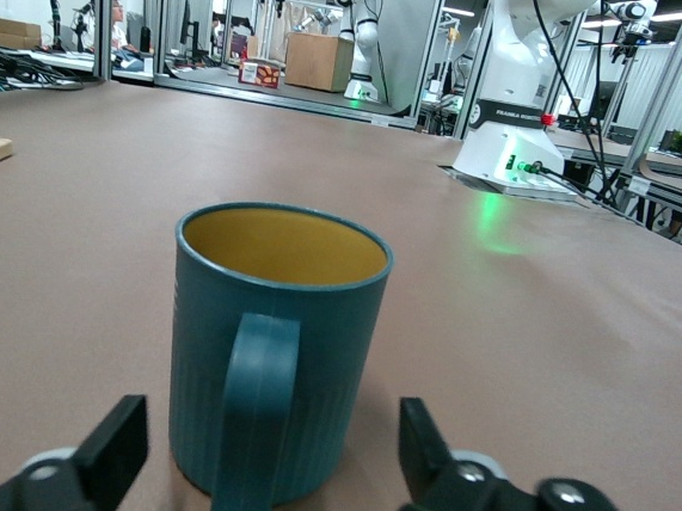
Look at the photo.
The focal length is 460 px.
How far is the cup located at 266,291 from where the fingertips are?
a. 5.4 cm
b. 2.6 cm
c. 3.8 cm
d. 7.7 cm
a.
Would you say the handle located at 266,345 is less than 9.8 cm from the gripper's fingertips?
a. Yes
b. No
a.
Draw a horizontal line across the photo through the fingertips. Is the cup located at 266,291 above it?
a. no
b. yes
b.
